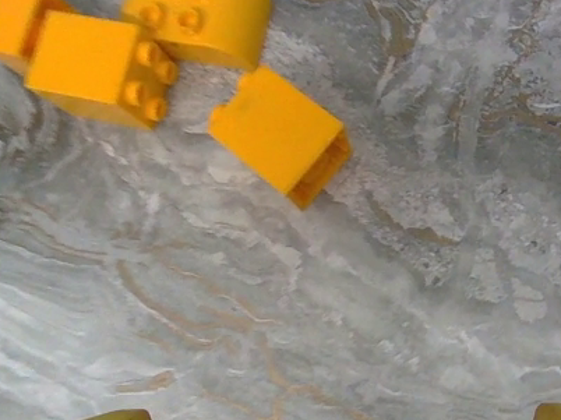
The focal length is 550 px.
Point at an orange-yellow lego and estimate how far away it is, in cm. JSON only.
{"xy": [207, 17], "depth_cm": 21.2}
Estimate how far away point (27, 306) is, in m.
0.222
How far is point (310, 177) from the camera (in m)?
0.203
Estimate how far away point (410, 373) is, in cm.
20.1
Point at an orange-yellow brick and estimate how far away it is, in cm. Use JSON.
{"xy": [99, 67], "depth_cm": 20.0}
